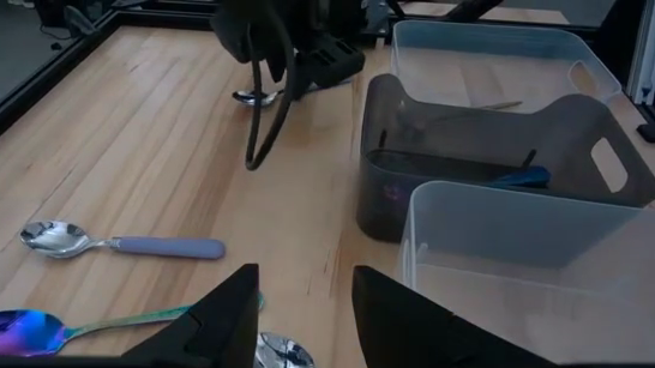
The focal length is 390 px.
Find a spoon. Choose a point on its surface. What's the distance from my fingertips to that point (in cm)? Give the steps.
Where the fingertips would meet: at (313, 287), depth ~ 11.0 cm
Spoon: at (54, 237), depth ~ 31.3 cm
Forward = object depth - fingertip depth = 31.3 - 11.0 = 20.3 cm
Right of the fingertips ~ -19.1 cm
Down from the fingertips ~ -0.4 cm
Total distance = sqrt(forward**2 + right**2 + down**2) = sqrt(20.3**2 + (-19.1)**2 + (-0.4)**2) = 27.9 cm
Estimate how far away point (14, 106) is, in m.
0.46
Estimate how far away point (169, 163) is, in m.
0.40
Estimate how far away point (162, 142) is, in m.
0.43
